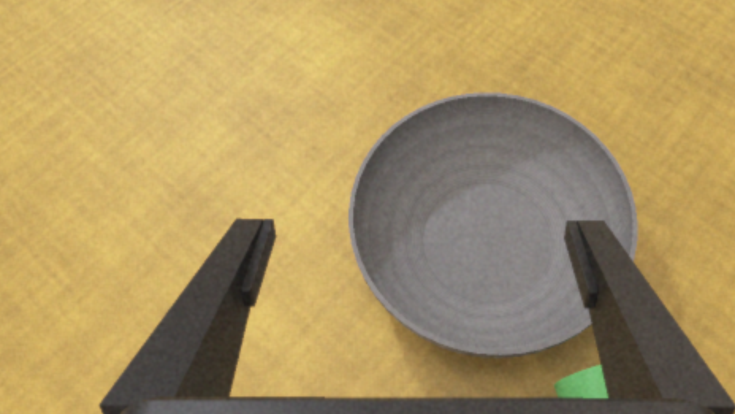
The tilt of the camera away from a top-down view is 27°.
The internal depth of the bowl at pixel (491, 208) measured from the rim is 4 centimetres.
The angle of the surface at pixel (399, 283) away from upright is 54°.
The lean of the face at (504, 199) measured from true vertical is 90°.
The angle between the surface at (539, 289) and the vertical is 66°.
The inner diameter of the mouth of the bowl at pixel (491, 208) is 12 centimetres.
